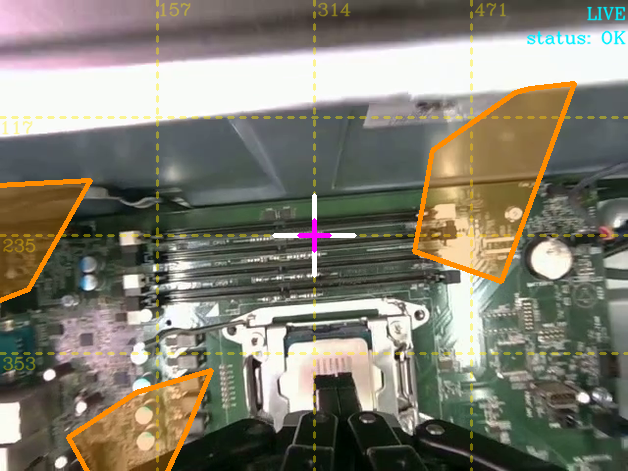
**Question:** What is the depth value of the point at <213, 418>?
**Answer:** ~19.4 centimeters

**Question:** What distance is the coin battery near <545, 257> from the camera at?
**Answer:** ~18.9 centimeters

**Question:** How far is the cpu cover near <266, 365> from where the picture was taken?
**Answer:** ~18.9 centimeters

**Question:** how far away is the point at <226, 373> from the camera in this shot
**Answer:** ~19.5 centimeters

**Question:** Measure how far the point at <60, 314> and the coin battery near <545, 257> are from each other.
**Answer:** ~24.5 centimeters

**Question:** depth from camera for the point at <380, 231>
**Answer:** ~19.4 centimeters

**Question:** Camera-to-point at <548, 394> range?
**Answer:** ~18.2 centimeters

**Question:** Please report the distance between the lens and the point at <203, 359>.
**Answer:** ~19.5 centimeters

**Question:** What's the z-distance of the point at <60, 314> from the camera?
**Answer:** ~19.7 centimeters

